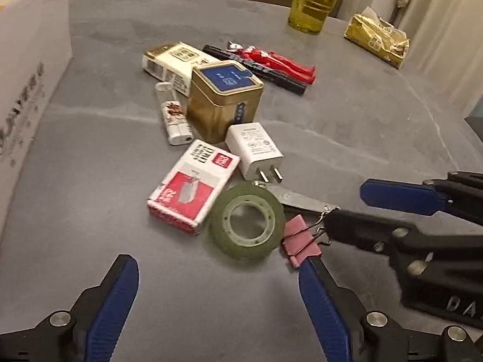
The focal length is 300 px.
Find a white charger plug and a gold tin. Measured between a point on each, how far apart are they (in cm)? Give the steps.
White charger plug: pixel (248, 141), depth ≈ 23.0 cm
Gold tin: pixel (224, 93), depth ≈ 21.8 cm
Gap in the image plane ≈ 4.0 cm
Depth gap = 23.0 − 21.8 = 1.2 cm
Total distance = √(gap in the image plane² + depth gap²) = √(4.0² + 1.2²) = 4.2 cm
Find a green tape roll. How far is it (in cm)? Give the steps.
Location: (241, 247)
Opposite edges: (222, 193), (271, 251)
Apparent size = √((271 − 222)² + (251 − 193)²) = 76 px
True size ≈ 4.9 cm
Distance = focal length × true size / apparent size = 300 × 4.9 / 76 = 19.3 cm
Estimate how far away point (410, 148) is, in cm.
31.1
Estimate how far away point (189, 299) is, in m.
0.17
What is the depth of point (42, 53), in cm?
21.0
